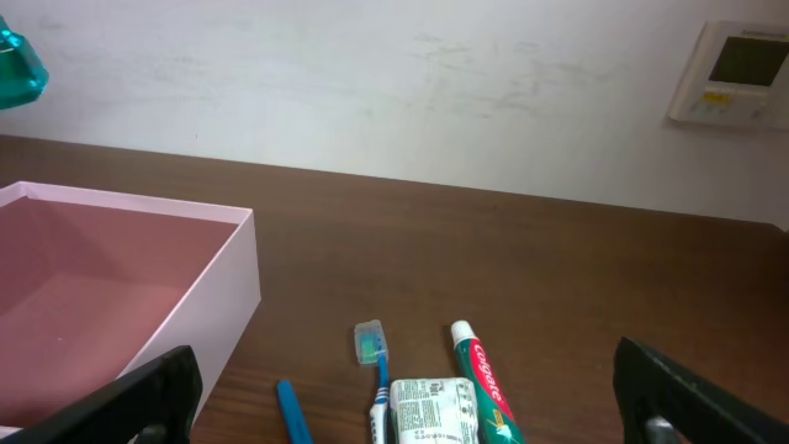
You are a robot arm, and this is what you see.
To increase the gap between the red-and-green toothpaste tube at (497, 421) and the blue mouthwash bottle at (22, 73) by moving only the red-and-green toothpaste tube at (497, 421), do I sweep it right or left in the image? right
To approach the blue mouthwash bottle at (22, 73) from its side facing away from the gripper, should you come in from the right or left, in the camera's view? left
